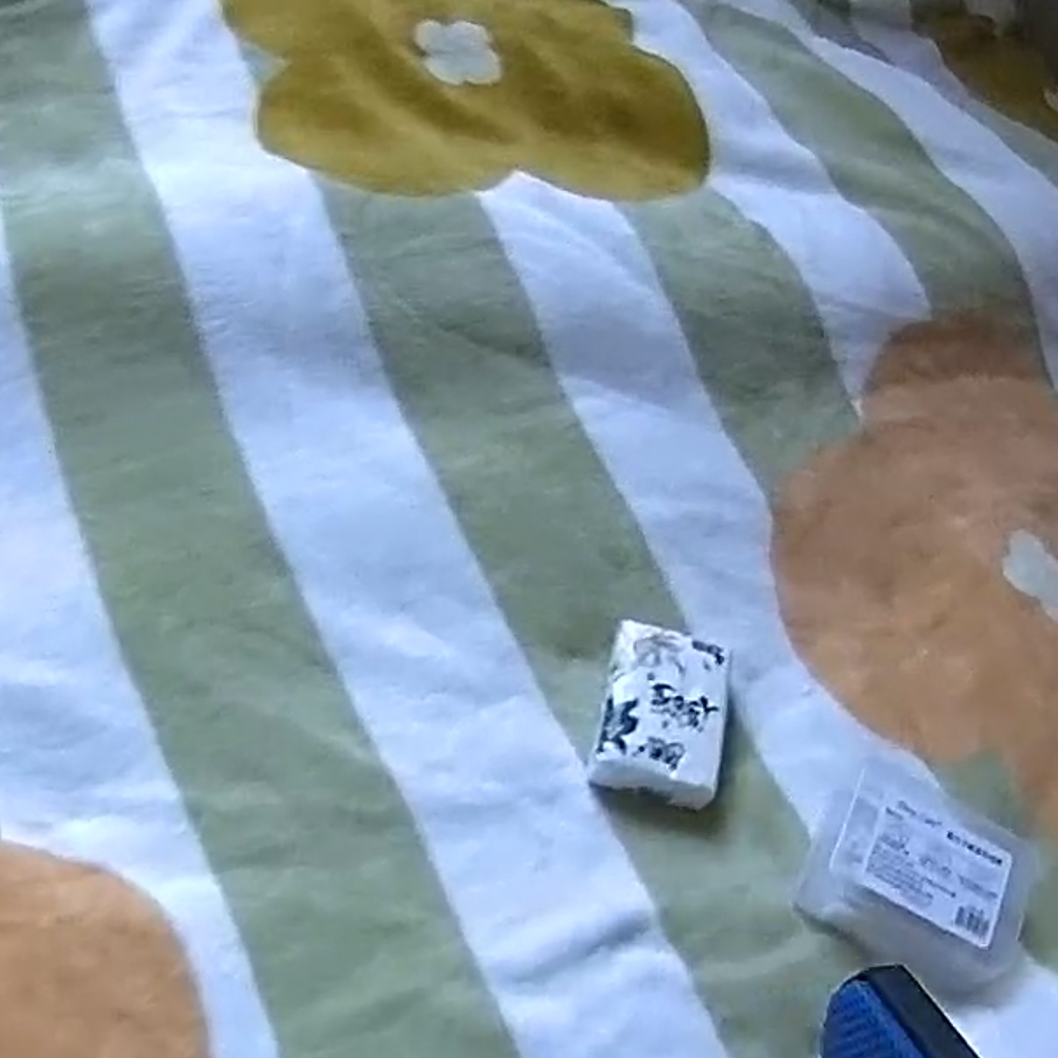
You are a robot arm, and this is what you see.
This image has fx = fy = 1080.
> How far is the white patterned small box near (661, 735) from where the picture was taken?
38.5 cm
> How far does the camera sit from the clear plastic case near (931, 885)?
35.4 cm
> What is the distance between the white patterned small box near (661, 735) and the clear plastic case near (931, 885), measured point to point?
11.7 cm
